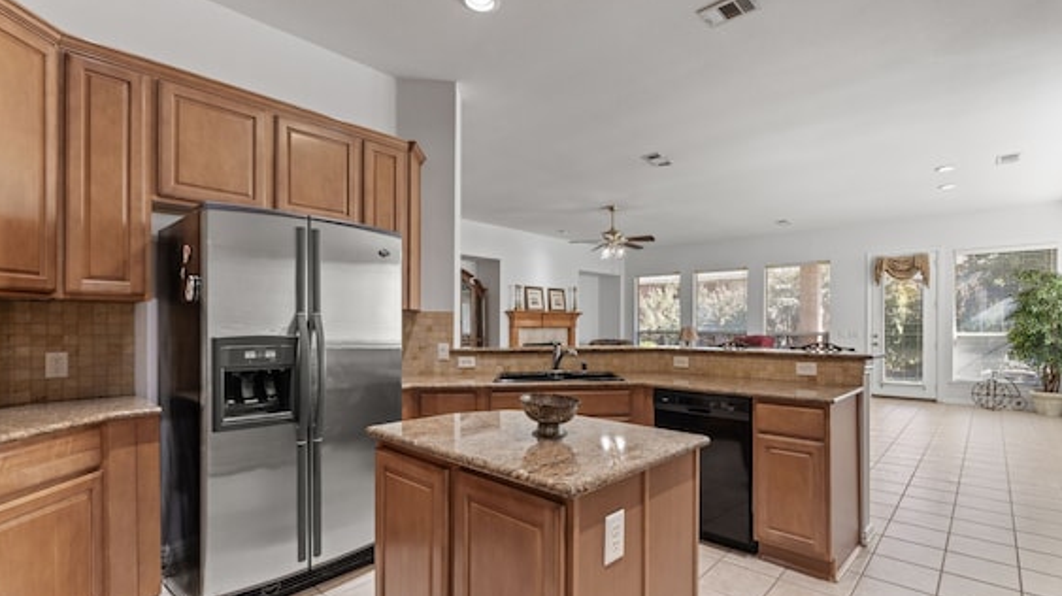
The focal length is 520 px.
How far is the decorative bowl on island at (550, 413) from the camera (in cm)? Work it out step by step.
Endpoints: (521, 405), (579, 405)
True size ≈ 18.2 cm
Size in the image = 579 - 521 = 58 px
Distance from the camera = focal length * true size / size in the image = 520 * 18.2 / 58 = 163.2 cm
